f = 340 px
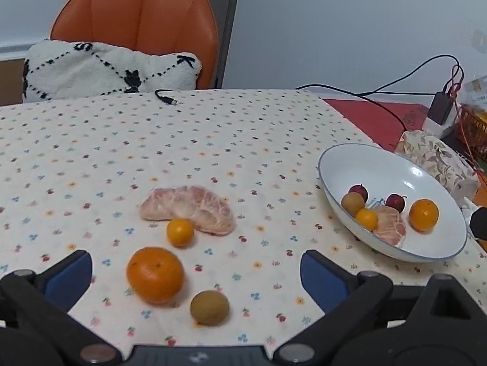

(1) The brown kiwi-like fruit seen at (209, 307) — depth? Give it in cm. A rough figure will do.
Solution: Approximately 22 centimeters.
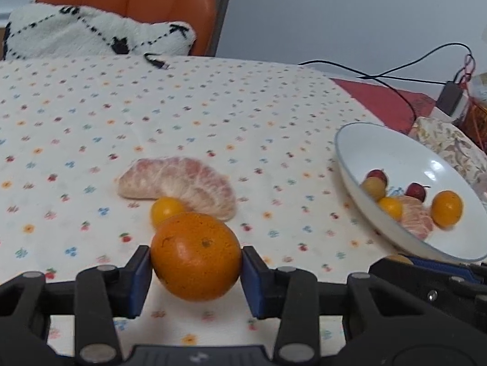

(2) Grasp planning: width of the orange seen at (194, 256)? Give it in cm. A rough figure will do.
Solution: About 4 centimeters across.
